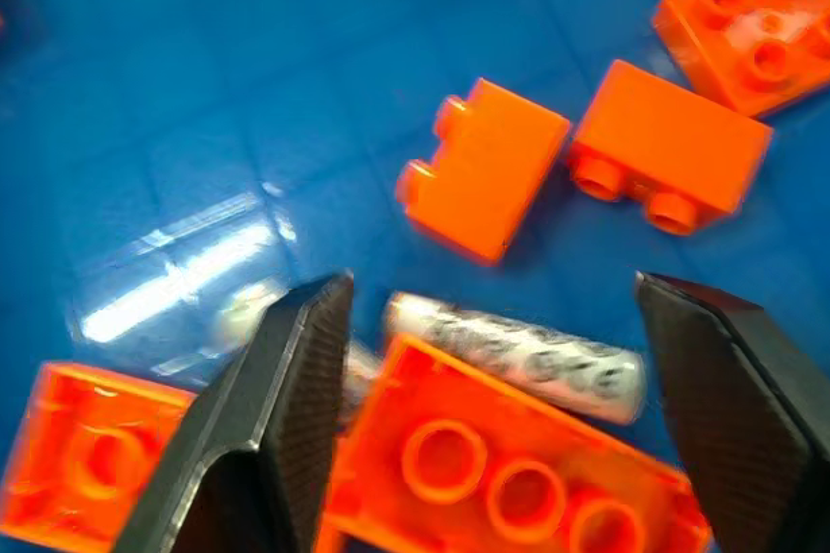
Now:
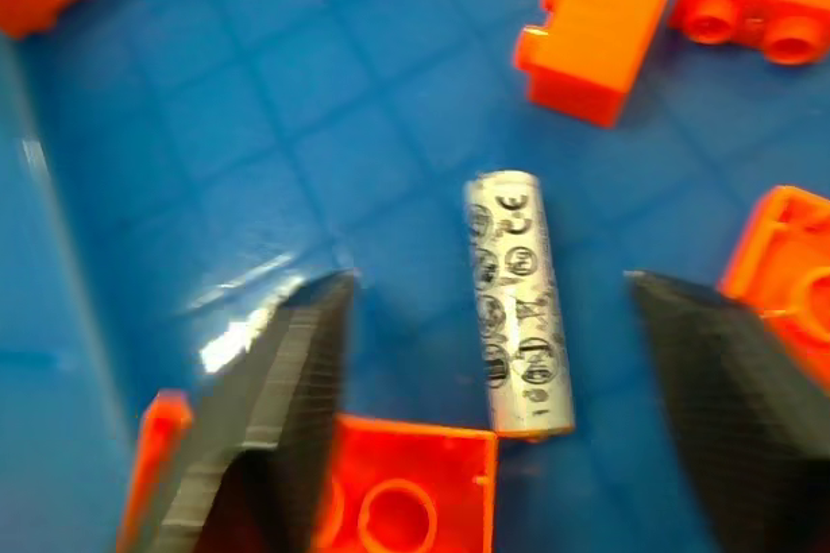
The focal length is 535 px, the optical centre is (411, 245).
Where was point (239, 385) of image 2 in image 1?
on the gripper
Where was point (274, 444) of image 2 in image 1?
on the gripper
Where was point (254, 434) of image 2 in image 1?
on the gripper
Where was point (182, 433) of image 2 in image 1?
on the gripper
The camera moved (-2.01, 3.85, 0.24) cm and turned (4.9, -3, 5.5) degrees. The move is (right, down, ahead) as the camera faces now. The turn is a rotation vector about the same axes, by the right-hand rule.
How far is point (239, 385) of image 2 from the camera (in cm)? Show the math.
Match in image 1: it moves with the camera, so can't triangulate
Estimated depth ≈ 6.8 cm
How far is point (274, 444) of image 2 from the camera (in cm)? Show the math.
Match in image 1: it moves with the camera, so can't triangulate
Estimated depth ≈ 5.9 cm
